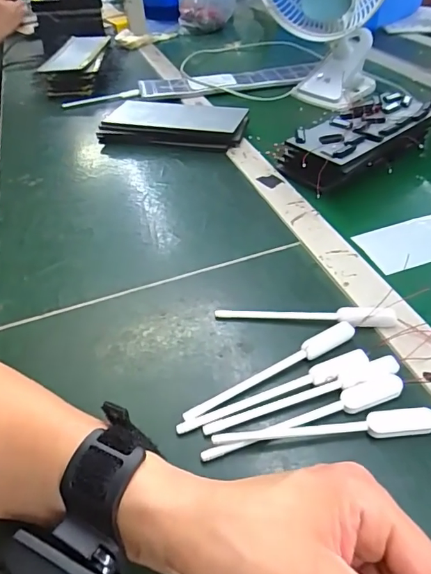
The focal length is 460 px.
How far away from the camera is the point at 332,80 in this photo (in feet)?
2.25

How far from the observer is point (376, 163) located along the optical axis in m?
0.55

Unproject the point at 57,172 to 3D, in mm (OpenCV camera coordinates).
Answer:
(-209, -153, 588)

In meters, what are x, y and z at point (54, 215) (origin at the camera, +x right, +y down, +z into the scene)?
(-0.184, -0.083, 0.514)

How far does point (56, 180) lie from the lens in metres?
0.57

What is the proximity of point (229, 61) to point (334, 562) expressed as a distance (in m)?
0.95

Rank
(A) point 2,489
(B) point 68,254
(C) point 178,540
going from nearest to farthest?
(C) point 178,540
(A) point 2,489
(B) point 68,254

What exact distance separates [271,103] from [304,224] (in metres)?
0.34

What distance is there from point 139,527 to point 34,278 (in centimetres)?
29.1

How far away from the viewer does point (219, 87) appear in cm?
74.8

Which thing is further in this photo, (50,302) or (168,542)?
(50,302)

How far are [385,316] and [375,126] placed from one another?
26.5cm

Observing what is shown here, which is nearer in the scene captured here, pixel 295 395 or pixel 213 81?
pixel 295 395

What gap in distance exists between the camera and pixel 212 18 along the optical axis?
1040 millimetres

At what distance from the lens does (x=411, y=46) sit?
0.92m

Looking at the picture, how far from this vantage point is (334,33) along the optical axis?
0.63 meters

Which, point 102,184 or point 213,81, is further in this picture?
point 213,81

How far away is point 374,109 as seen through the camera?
0.55 meters

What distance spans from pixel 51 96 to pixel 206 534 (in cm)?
77.9

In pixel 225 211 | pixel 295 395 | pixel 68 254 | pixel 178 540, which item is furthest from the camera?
pixel 225 211

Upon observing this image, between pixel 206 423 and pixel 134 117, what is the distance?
1.578 feet

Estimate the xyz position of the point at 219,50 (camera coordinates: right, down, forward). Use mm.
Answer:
(9, -507, 926)

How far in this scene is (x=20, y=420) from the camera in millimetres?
260
